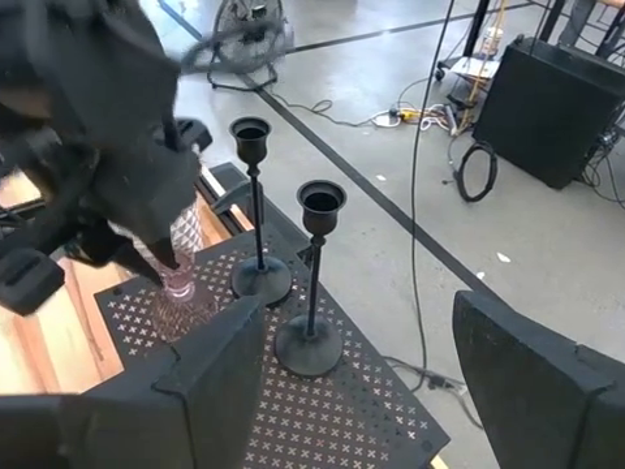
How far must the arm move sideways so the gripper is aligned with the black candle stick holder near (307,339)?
left: 1.1 inches
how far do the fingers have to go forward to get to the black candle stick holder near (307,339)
10.3 inches
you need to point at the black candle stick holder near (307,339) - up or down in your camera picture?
down
